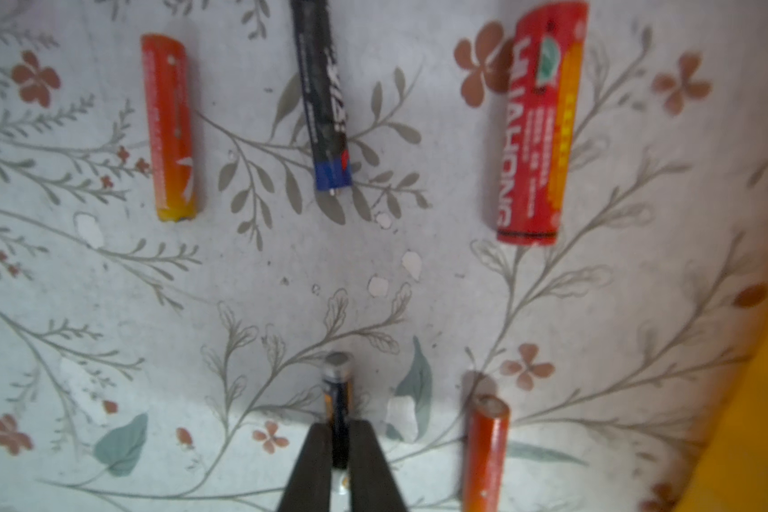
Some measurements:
Q: Given the gripper's current pointing direction, how far ahead of the fingertips is the red battery located at <553, 28>?
A: roughly 0.6 inches
Q: How much lateral travel brings the tool tip in line with the red battery located at <553, 28>?
A: right: 1.7 inches
Q: What up/down adjustment of the end effector, in its own frame, centers it on the red battery located at <553, 28>?
A: up: 4.0 inches
